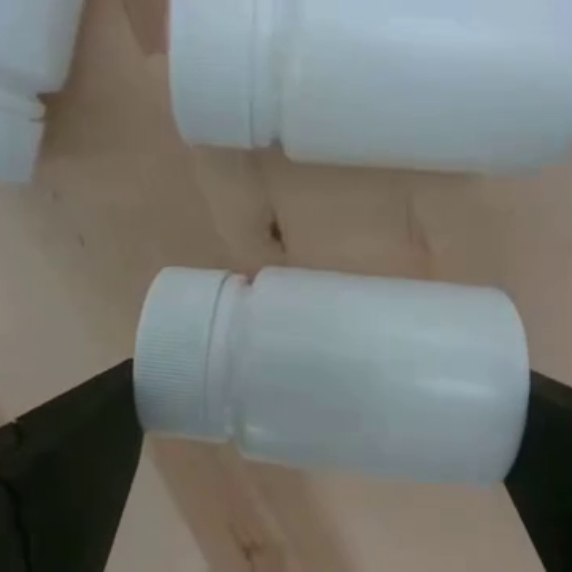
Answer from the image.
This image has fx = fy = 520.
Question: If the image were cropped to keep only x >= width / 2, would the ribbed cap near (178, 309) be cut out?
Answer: yes

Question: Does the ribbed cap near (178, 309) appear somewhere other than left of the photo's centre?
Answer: no

